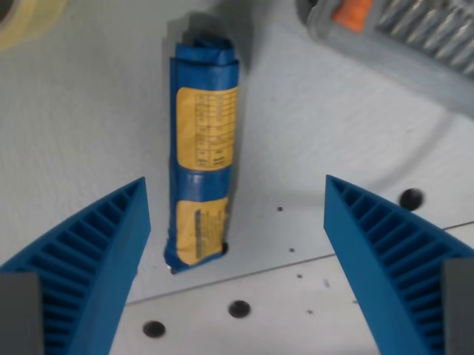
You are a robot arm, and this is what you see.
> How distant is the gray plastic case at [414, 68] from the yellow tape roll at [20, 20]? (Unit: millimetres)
about 207 millimetres
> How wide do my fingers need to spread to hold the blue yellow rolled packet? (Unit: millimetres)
about 38 millimetres
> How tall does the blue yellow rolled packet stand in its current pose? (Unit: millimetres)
about 32 millimetres
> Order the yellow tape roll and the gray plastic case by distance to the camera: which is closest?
the yellow tape roll
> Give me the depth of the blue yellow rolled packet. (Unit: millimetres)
about 238 millimetres
